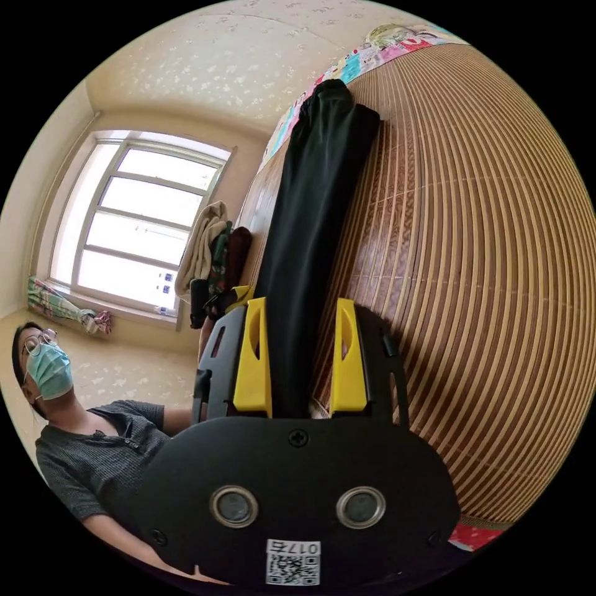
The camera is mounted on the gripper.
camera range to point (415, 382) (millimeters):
84
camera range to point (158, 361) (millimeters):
1043
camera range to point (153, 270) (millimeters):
1187
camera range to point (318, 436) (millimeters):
44
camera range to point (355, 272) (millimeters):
151
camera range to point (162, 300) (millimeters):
1240
